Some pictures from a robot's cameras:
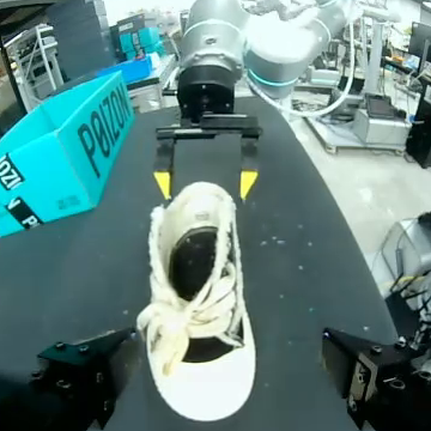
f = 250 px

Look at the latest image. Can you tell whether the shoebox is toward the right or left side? Left.
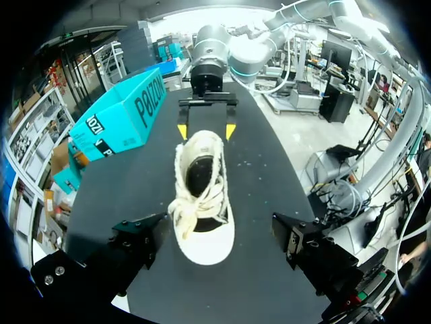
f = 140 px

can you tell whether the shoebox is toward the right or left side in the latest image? Left.
